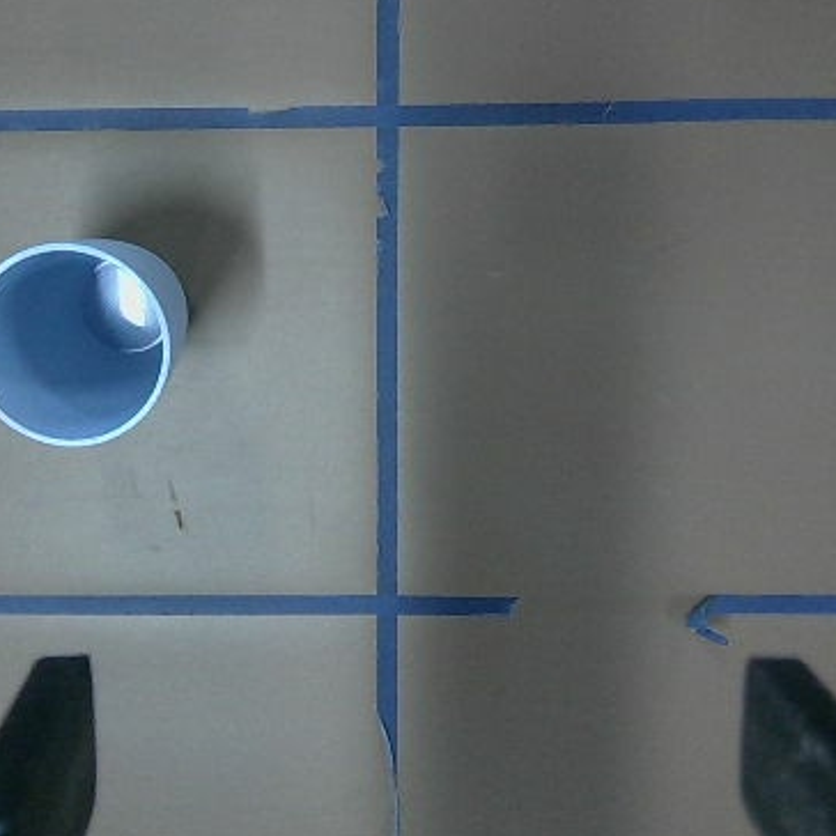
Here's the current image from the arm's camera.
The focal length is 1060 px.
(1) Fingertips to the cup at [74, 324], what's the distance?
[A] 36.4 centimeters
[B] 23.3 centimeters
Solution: A
